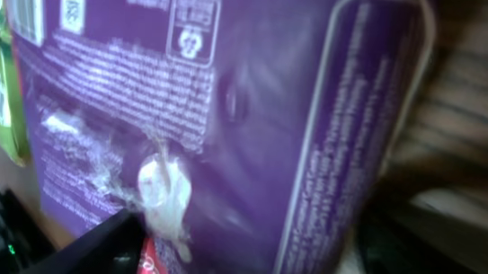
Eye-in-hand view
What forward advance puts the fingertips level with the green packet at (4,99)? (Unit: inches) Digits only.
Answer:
2.4
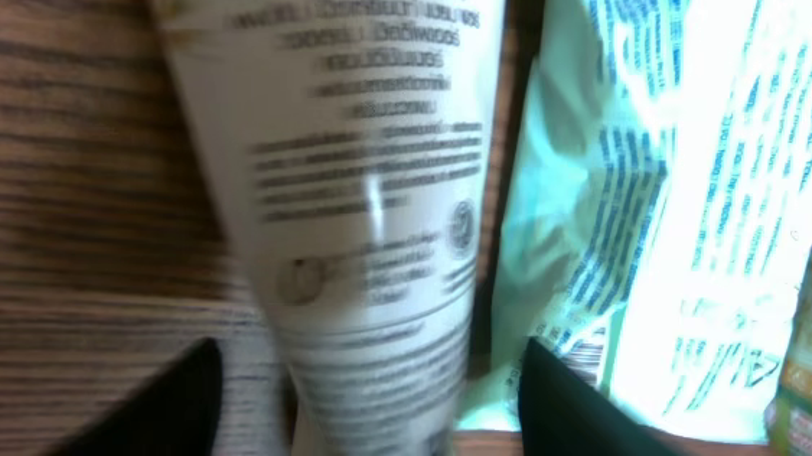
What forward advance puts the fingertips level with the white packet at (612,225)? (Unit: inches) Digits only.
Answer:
0.5
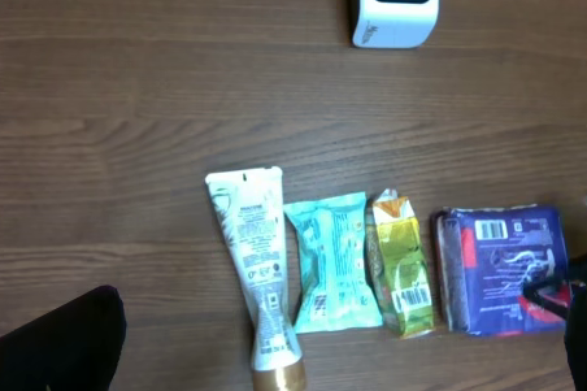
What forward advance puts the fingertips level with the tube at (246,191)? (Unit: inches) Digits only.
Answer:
11.3
